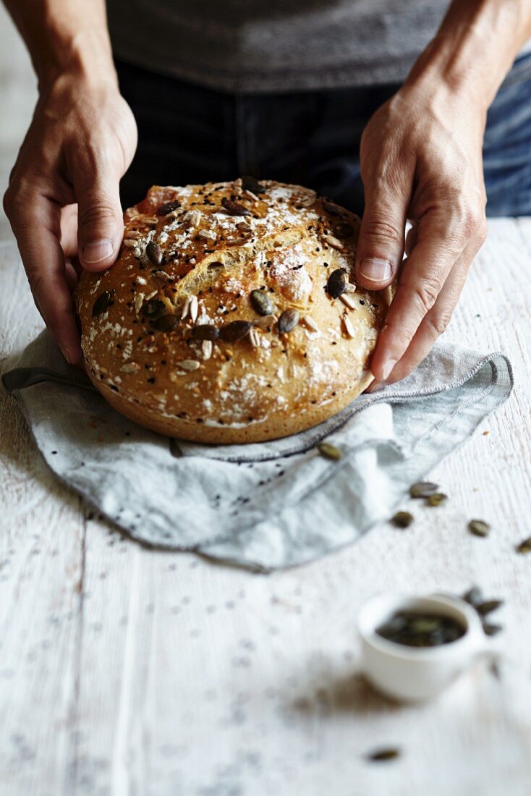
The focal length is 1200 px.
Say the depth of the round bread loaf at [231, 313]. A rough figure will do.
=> Approx. 0.76m
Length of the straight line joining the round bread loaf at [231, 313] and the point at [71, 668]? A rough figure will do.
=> Approx. 0.24m
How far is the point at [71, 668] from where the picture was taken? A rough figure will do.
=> Approx. 0.65m
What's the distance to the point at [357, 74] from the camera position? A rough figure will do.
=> Approx. 0.99m
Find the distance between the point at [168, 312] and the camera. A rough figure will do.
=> Approx. 0.76m
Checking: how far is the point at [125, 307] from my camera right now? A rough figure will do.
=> Approx. 0.78m
